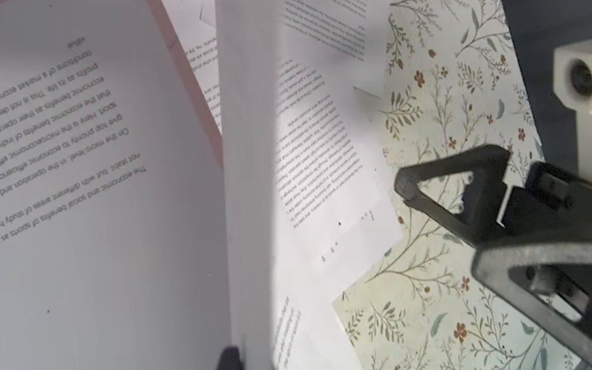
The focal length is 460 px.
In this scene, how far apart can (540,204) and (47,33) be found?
0.983 ft

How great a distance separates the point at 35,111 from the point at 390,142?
35.0cm

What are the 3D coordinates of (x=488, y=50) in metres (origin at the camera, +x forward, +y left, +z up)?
(0.593, -0.240, 0.162)

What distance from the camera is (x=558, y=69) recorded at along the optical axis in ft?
0.871

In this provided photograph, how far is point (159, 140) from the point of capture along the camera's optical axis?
0.704 ft

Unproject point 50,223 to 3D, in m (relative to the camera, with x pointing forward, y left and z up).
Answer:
(0.213, 0.118, -0.017)

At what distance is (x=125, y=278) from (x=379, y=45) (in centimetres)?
34.7

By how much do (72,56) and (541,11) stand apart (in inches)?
26.42

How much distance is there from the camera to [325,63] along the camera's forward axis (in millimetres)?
426

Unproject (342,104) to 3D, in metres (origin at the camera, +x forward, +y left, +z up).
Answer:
(0.436, -0.042, 0.073)

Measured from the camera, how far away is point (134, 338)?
0.233 metres

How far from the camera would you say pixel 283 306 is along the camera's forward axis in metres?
0.384

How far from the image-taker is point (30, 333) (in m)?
0.223

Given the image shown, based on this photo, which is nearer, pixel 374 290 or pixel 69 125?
pixel 69 125

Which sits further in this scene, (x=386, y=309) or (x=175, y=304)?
(x=386, y=309)

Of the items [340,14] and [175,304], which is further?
[340,14]

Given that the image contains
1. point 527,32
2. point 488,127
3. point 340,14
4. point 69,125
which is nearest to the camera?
point 69,125

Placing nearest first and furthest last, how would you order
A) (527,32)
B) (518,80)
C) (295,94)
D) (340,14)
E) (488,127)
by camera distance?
(295,94) → (340,14) → (488,127) → (518,80) → (527,32)

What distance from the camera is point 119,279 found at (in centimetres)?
22.6

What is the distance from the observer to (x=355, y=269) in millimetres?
437

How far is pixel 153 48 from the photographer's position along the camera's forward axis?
204 mm

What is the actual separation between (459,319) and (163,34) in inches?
17.25

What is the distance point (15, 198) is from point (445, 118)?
17.61 inches
